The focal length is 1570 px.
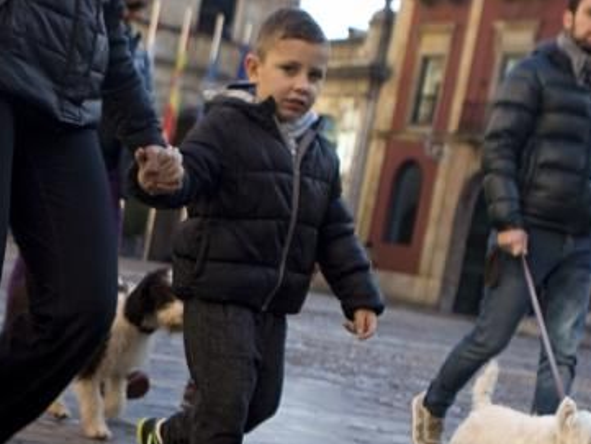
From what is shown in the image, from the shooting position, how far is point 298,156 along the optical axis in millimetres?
5350

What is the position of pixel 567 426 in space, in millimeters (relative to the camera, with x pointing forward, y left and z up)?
(6534, -1105, -835)

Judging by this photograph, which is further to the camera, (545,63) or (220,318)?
(545,63)

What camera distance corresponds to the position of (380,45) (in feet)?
149

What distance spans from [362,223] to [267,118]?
3822 centimetres

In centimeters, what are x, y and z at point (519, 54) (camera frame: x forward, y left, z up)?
(3971, -557, 417)

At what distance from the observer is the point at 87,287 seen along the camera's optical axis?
3.88 metres

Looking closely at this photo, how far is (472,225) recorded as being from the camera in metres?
40.5

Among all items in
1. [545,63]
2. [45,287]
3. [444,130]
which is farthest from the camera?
[444,130]

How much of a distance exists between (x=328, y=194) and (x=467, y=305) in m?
34.6

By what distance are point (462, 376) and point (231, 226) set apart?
119 inches

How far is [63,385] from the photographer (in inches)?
159

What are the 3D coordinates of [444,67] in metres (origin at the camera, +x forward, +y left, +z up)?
(42.69, -3.99, 4.14)

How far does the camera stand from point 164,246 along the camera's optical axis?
33.7 meters

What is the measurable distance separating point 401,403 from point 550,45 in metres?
3.52

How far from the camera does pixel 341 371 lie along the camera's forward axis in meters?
12.5

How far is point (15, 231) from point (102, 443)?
302 cm

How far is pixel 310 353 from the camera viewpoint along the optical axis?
1395cm

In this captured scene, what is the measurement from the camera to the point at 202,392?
506 centimetres

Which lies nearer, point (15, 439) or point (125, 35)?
point (125, 35)

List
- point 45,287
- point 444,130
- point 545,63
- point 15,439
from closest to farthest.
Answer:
point 45,287 → point 15,439 → point 545,63 → point 444,130

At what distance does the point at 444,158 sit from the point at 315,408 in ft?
106

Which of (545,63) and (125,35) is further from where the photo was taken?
(545,63)
